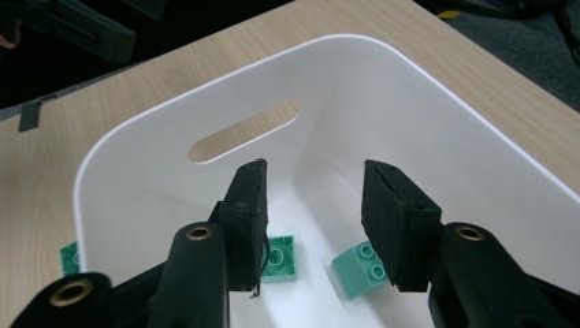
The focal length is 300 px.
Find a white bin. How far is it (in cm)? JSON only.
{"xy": [379, 114], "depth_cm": 19.9}
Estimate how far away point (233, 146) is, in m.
0.32
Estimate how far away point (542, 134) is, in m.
0.30
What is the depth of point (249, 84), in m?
0.17
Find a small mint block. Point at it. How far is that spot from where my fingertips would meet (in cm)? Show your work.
Where the fingertips would meet: pixel (313, 181), depth ≈ 11.2 cm
Small mint block: pixel (357, 265), depth ≈ 21.9 cm
Ahead = object depth − fingertip depth = 21.9 − 11.2 = 10.7 cm
Right of the fingertips ≈ 4.1 cm
Down from the fingertips ≈ 6.9 cm
Distance = √(ahead² + right² + down²) = √(10.7² + 4.1² + 6.9²) = 13.4 cm
